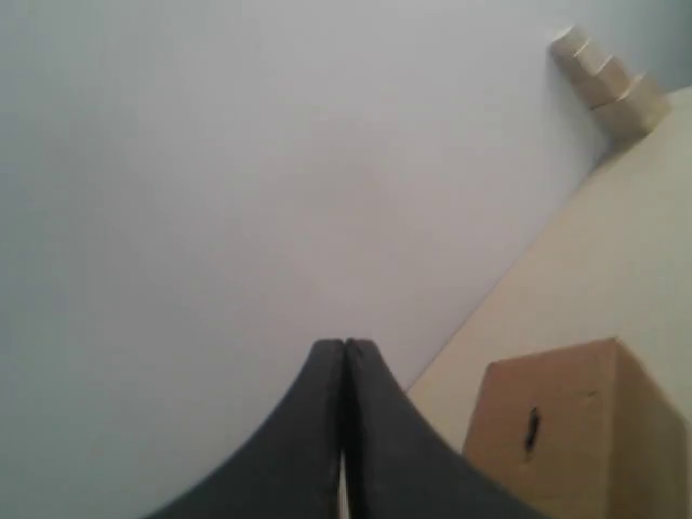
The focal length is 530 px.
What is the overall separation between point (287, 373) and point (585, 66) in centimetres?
74.8

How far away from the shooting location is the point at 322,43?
0.777 metres

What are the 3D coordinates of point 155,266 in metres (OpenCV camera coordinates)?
(-0.235, 0.039, 0.665)

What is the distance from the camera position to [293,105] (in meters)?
0.753

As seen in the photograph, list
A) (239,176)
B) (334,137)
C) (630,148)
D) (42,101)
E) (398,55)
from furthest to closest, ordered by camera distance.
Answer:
(630,148) → (398,55) → (334,137) → (239,176) → (42,101)

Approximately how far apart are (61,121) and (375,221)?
432 mm

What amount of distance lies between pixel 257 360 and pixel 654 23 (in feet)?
3.391

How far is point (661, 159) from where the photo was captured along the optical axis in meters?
0.857

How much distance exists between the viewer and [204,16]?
0.705 m

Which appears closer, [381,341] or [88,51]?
[88,51]

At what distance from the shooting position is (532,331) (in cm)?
71.7

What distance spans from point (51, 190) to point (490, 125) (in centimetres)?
66.8

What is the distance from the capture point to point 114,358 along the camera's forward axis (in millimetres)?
643

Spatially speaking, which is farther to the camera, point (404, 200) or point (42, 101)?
point (404, 200)

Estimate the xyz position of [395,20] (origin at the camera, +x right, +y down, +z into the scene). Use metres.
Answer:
(0.080, -0.335, 0.833)

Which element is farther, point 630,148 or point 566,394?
point 630,148

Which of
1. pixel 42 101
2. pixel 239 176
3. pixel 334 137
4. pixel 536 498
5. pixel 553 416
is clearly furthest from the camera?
pixel 334 137

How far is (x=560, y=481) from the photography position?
366mm

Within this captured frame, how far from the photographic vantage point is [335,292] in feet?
2.536

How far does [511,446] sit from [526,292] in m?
0.418

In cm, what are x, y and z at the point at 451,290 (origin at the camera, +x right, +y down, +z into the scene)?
(17.4, 8.9, 86.2)

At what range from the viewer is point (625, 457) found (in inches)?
14.42

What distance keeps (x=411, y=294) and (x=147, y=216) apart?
0.403 meters
